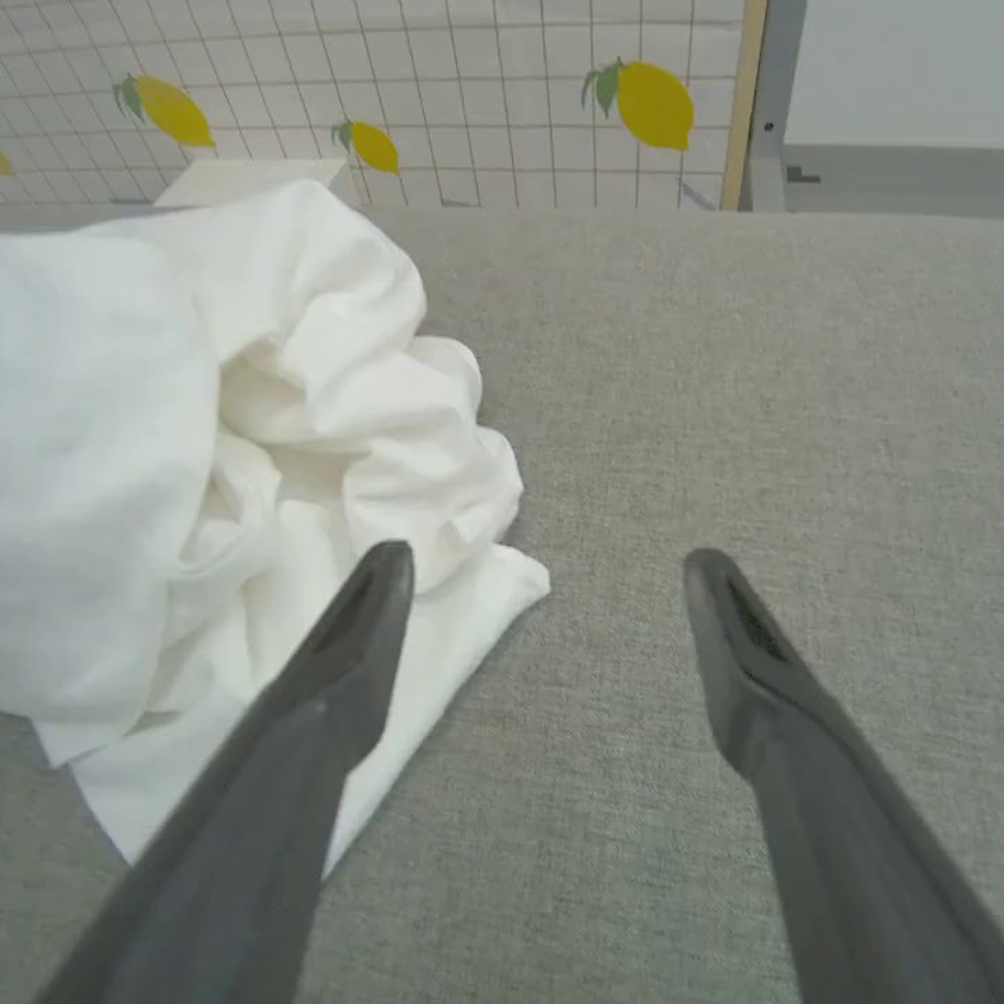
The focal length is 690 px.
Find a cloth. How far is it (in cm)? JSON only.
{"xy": [42, 458], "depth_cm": 13.2}
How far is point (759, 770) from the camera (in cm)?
7.7
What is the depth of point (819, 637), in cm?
17.4
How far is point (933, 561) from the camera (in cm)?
18.4
